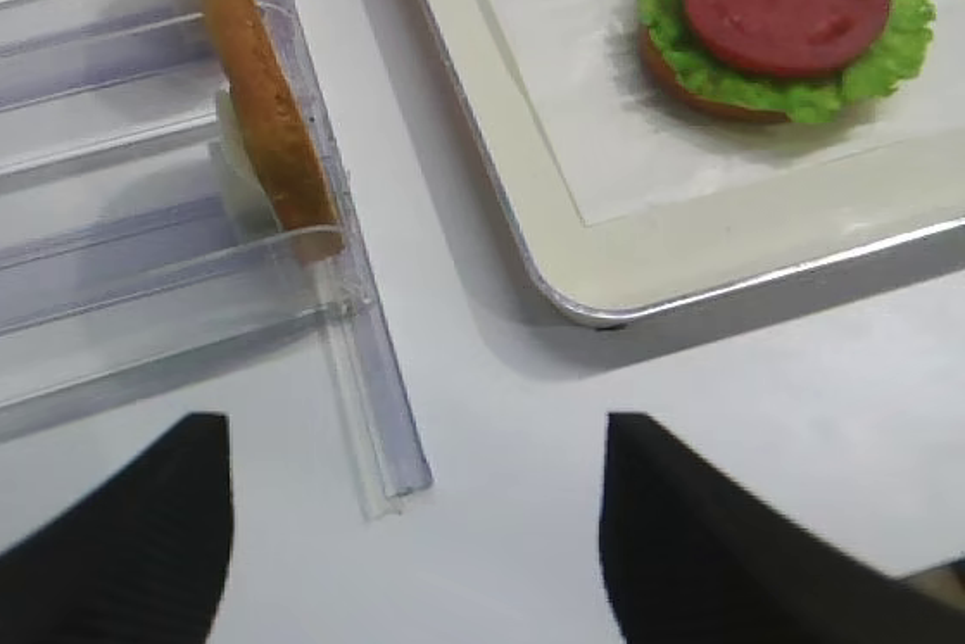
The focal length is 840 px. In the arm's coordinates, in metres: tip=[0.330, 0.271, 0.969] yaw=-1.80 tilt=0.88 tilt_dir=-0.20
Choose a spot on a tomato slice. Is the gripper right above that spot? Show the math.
Tomato slice: pixel (786, 0)
Where the gripper would land: (436, 619)
Error right in the picture: about 0.147 m
Error up in the picture: about 0.227 m
Picture right, in the arm's axes = (cos(yaw), sin(yaw)) = (cos(-1.80), sin(-1.80)) = (-0.227, -0.974)
Picture up, in the arm's axes = (-sin(yaw), cos(yaw)) = (0.974, -0.227)
Move = error right * picture right + error up * picture up = 0.147 * (-0.227, -0.974) + 0.227 * (0.974, -0.227) = (0.188, -0.195) m
Target = tip + move = (0.330, 0.271) + (0.188, -0.195) = (0.518, 0.076) m
Distance to move = sqrt(0.188^2 + (-0.195)^2) = 0.271 m
Lined up (within 0.02 m)? 0.271 >= 0.02, so no
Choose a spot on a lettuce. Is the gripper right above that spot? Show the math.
Lettuce: pixel (893, 61)
Where the gripper would land: (436, 619)
Error right in the picture: about 0.185 m
Error up in the picture: about 0.199 m
Picture right, in the arm's axes = (cos(yaw), sin(yaw)) = (cos(-1.80), sin(-1.80)) = (-0.227, -0.974)
Picture up, in the arm's axes = (-sin(yaw), cos(yaw)) = (0.974, -0.227)
Move = error right * picture right + error up * picture up = 0.185 * (-0.227, -0.974) + 0.199 * (0.974, -0.227) = (0.152, -0.225) m
Target = tip + move = (0.330, 0.271) + (0.152, -0.225) = (0.482, 0.046) m
Distance to move = sqrt(0.152^2 + (-0.225)^2) = 0.272 m
Lined up (within 0.02 m)? 0.272 >= 0.02, so no
